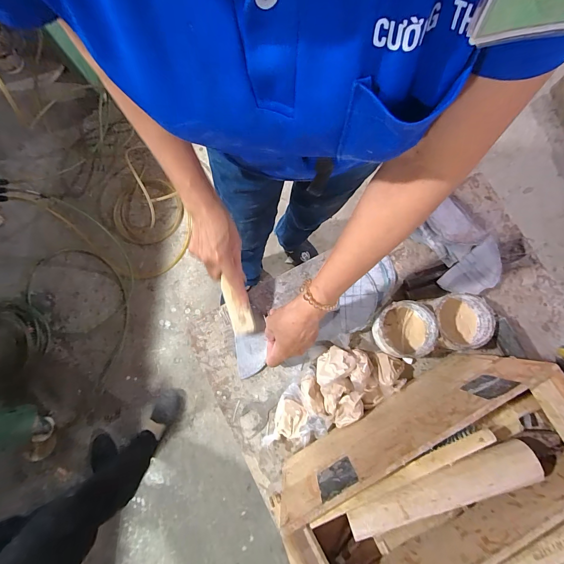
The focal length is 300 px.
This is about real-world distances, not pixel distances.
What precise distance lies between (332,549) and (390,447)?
136 mm

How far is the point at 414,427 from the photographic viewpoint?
32.6 cm

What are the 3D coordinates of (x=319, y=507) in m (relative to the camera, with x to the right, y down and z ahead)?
(0.035, 0.212, 0.285)

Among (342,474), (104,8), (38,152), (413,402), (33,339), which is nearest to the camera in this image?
(104,8)

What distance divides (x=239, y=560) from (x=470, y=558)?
102.7 centimetres

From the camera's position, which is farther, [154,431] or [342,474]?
[154,431]

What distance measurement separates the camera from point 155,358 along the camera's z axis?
1099mm

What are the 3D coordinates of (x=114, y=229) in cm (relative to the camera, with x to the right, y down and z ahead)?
(-65.9, -20.7, 118.8)

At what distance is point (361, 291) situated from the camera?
485mm

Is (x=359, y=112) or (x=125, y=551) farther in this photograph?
(x=125, y=551)

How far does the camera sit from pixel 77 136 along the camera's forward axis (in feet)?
4.156

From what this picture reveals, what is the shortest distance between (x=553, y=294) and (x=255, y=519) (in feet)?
3.495

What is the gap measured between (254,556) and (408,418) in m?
1.013

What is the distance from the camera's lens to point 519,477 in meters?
0.304

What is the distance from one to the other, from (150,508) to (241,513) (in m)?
0.305

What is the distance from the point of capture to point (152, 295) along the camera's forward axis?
114.8 cm

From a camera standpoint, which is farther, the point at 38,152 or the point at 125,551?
the point at 38,152

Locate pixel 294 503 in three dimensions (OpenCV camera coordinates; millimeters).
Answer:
(13, 227, 310)

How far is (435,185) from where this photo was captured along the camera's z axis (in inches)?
9.78

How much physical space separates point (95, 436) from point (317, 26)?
1275mm

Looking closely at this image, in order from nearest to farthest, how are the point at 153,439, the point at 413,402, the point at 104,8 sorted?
1. the point at 104,8
2. the point at 413,402
3. the point at 153,439

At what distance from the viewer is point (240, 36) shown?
6.43 inches

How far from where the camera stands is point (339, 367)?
0.440 meters
